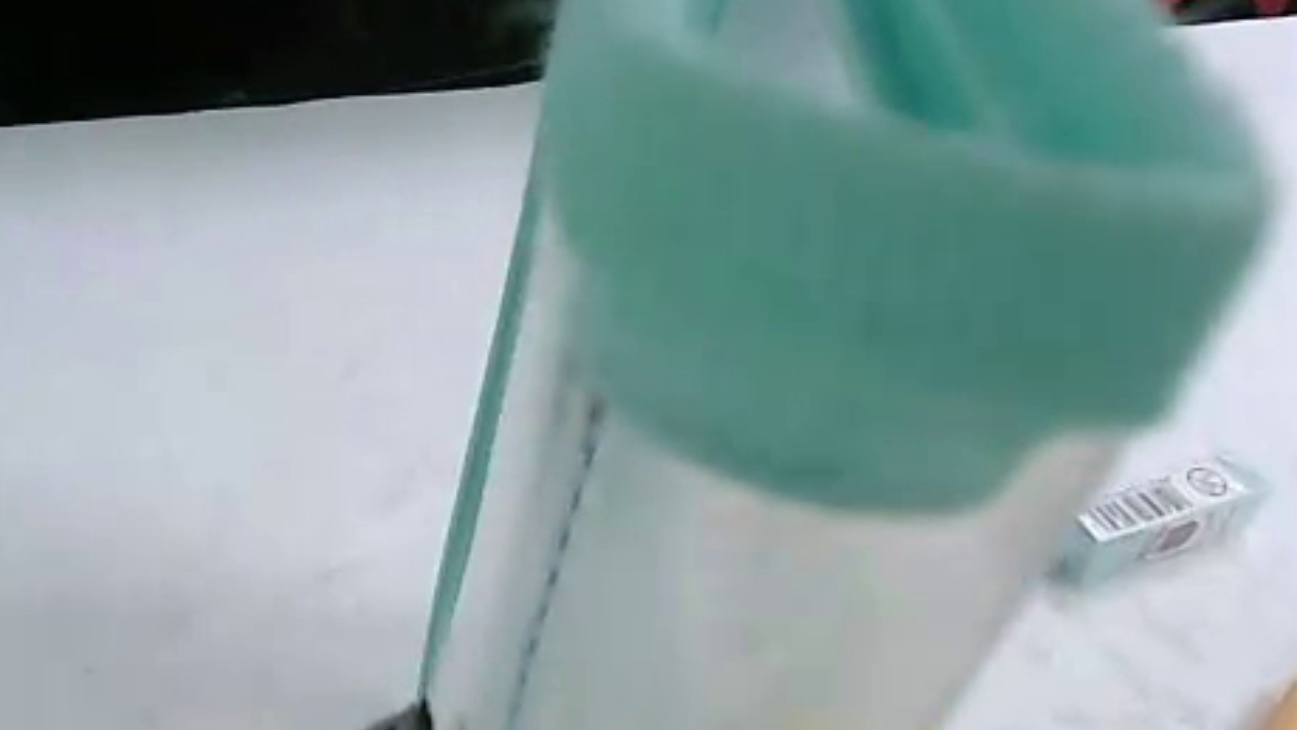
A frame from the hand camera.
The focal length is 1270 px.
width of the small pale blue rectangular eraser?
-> 0.021m
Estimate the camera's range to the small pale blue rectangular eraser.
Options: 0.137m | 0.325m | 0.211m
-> 0.325m
